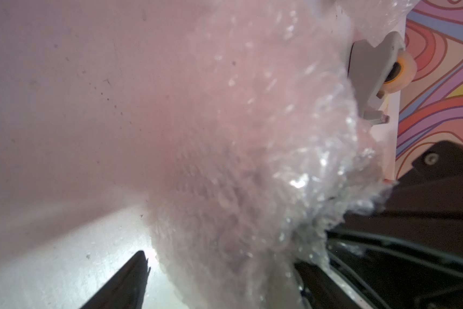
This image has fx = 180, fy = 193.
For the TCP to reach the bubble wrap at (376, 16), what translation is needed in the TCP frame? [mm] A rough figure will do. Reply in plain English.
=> The fingertips will meet the bubble wrap at (376, 16) after a gripper-frame move of 160 mm right, 126 mm up and 160 mm forward.
